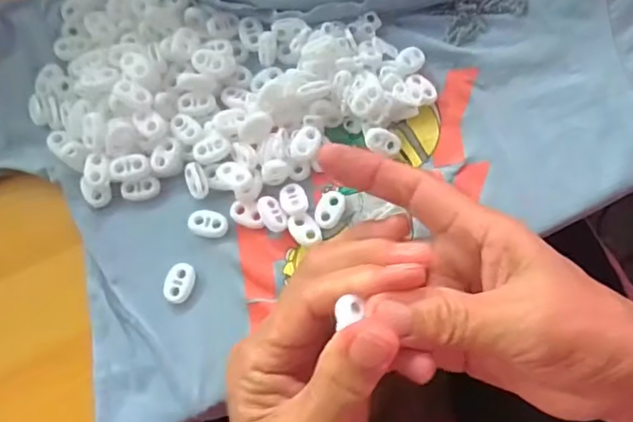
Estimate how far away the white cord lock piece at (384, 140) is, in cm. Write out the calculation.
Endpoints: (363, 135), (401, 146)
Real span ≈ 2.4 cm
Span in the image = sqrt((401 - 363)^2 + (146 - 135)^2) = 40 px
Focal length ≈ 550 px
Depth = focal length * real span / span in the image = 550 * 2.4 / 40 = 33.0 cm
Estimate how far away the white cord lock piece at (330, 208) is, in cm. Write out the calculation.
Endpoints: (330, 190), (330, 229)
Real span ≈ 2.3 cm
Span in the image = 229 - 190 = 39 px
Depth = focal length * real span / span in the image = 550 * 2.3 / 39 = 32.4 cm
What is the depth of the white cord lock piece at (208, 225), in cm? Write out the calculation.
Endpoints: (187, 220), (228, 228)
Real span ≈ 2.5 cm
Span in the image = sqrt((228 - 187)^2 + (228 - 220)^2) = 42 px
Depth = focal length * real span / span in the image = 550 * 2.5 / 42 = 32.7 cm
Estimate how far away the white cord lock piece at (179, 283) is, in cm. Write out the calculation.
Endpoints: (180, 262), (180, 304)
Real span ≈ 2.4 cm
Span in the image = 304 - 262 = 42 px
Depth = focal length * real span / span in the image = 550 * 2.4 / 42 = 31.4 cm
